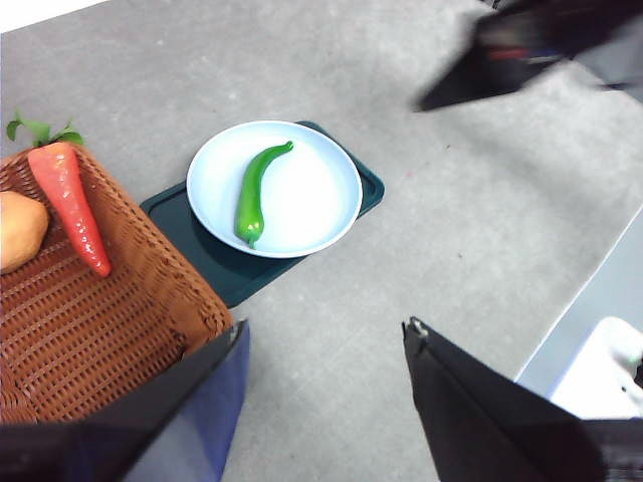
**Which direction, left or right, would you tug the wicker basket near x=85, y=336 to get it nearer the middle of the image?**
right

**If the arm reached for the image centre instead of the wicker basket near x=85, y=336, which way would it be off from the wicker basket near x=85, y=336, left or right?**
right

